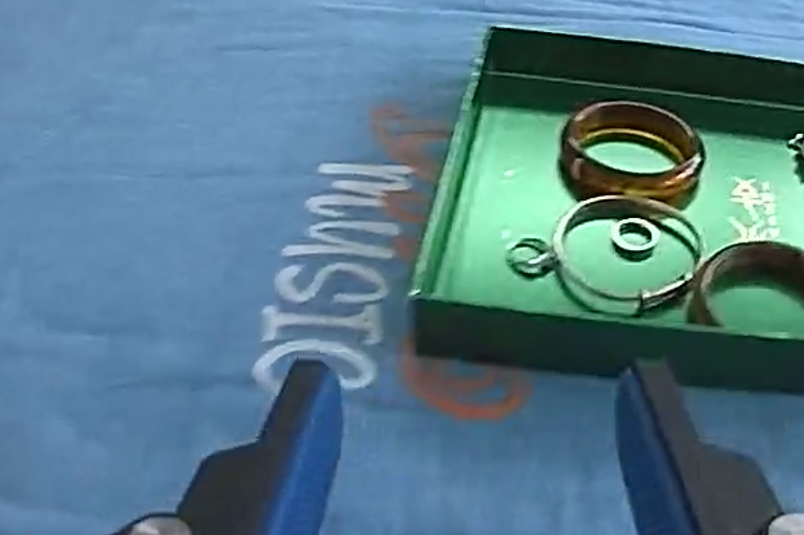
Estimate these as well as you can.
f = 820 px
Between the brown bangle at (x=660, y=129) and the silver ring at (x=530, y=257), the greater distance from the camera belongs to the brown bangle.
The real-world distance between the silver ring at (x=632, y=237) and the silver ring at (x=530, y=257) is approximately 5 cm.
